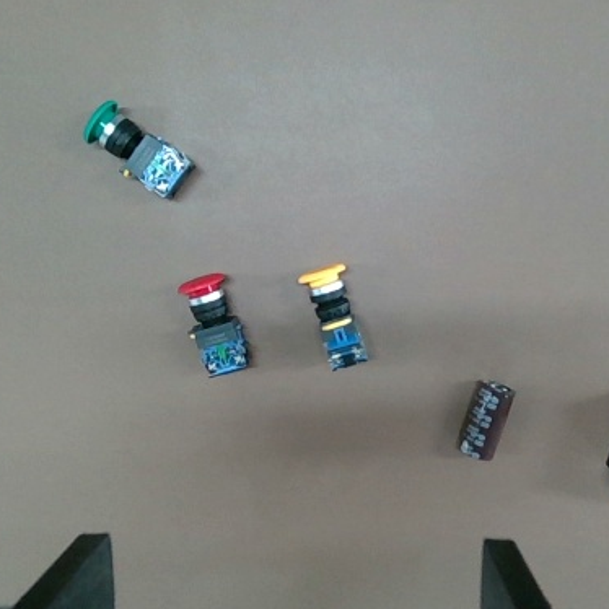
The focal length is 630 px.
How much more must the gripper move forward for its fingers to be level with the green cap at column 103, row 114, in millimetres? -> 323 mm or so.
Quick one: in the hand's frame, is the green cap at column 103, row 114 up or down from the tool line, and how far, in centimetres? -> The gripper's vertical error to the green cap at column 103, row 114, expressed in its own frame, is 17.9 cm up.
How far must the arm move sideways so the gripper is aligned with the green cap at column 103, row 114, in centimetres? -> Roughly 16.4 cm left for the green cap at column 103, row 114.
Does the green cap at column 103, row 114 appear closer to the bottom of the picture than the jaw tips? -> No.
